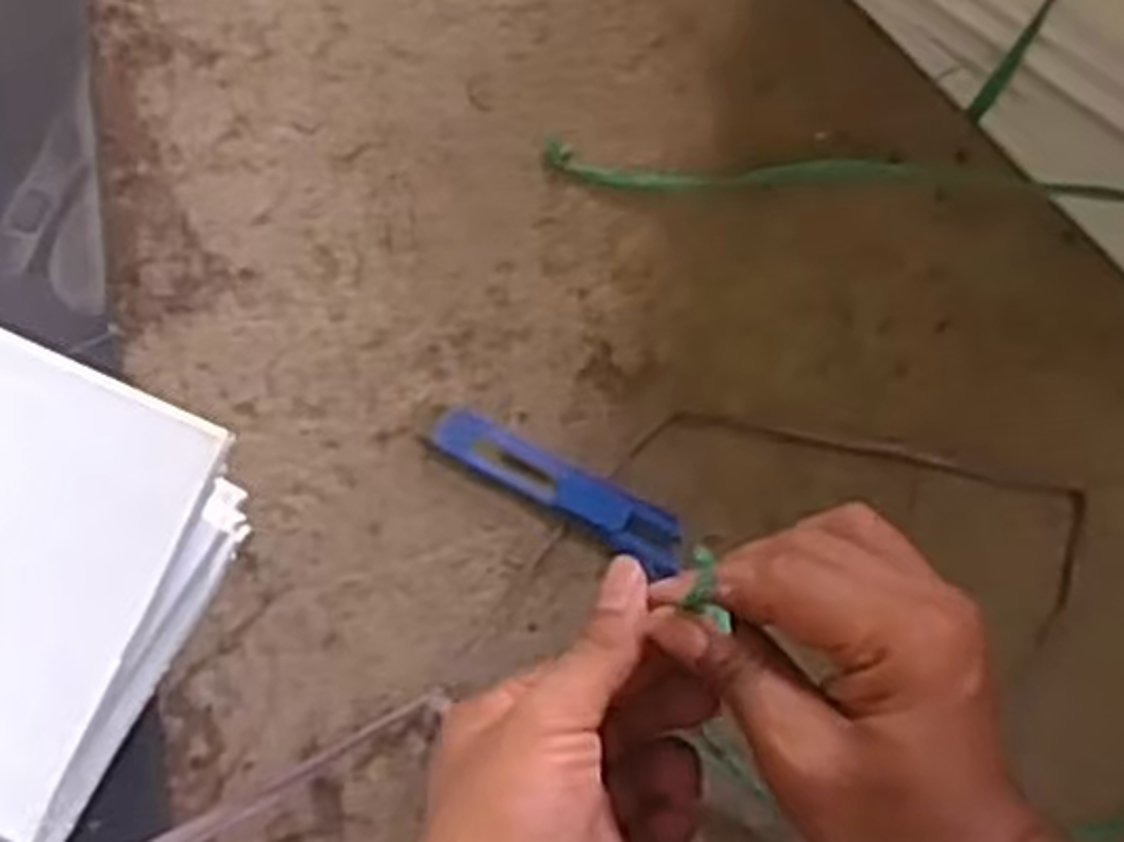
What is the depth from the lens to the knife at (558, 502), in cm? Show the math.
Opposite edges: (435, 417), (685, 560)
True span parallel to the image plane ≈ 13.3 cm
Apparent span = √((685 - 435)² + (560 - 417)²) = 288 px
Focal length ≈ 1470 px
Distance = focal length × true span / apparent span = 1470 × 13.3 / 288 = 67.9 cm
